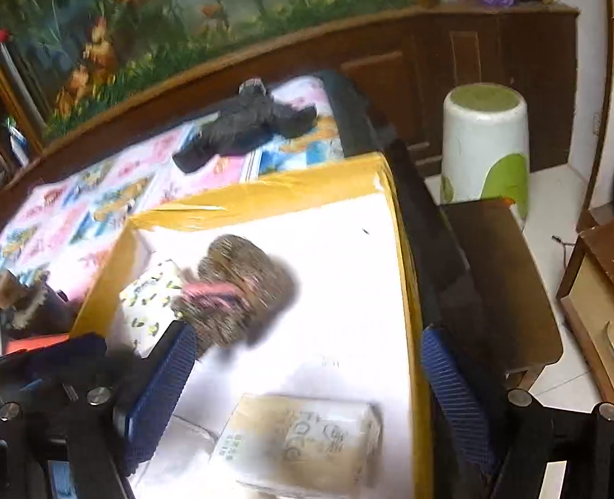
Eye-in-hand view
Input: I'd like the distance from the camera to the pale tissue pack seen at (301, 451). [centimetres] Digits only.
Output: 14.3
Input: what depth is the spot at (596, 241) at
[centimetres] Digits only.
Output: 60.7
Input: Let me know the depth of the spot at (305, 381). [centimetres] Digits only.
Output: 18.5
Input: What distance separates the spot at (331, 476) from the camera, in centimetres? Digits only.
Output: 13.1
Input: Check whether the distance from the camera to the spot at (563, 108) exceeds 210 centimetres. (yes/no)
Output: No.
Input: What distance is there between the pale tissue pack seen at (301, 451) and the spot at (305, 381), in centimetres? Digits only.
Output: 4.7
